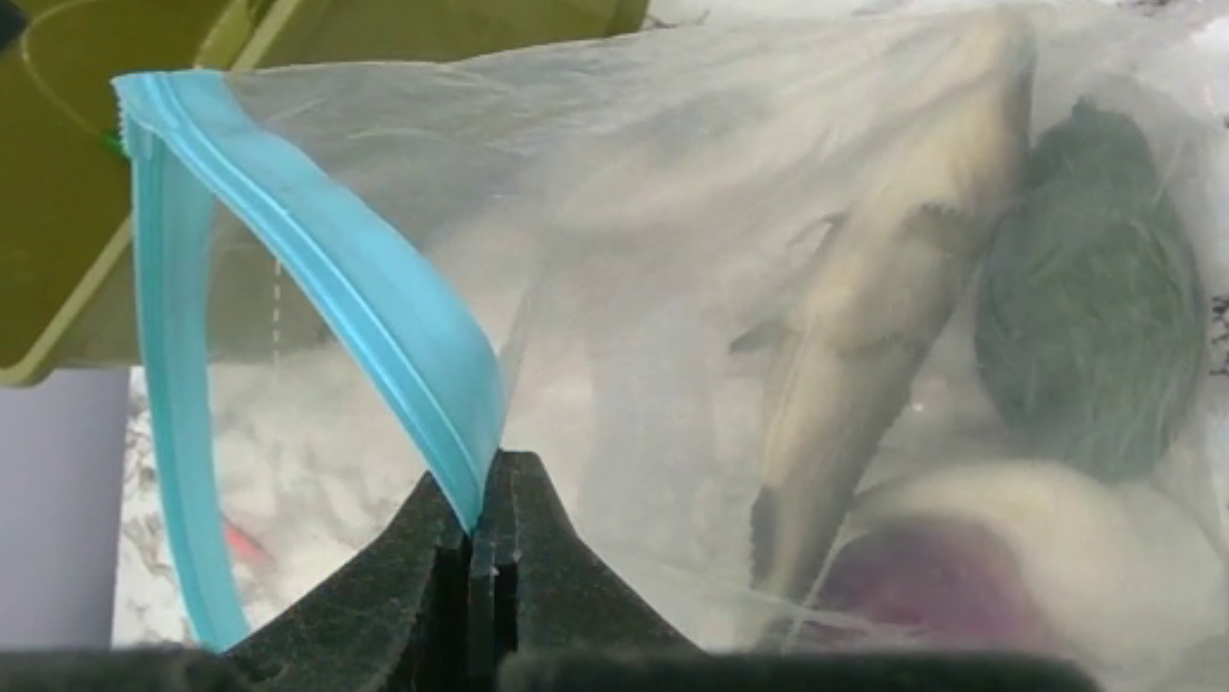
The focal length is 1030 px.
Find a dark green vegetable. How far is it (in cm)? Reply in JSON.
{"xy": [1092, 293], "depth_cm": 29.0}
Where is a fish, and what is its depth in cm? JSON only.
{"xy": [930, 170], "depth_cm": 27.1}
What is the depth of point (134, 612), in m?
0.742
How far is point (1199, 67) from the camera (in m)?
0.294
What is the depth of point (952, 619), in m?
0.274
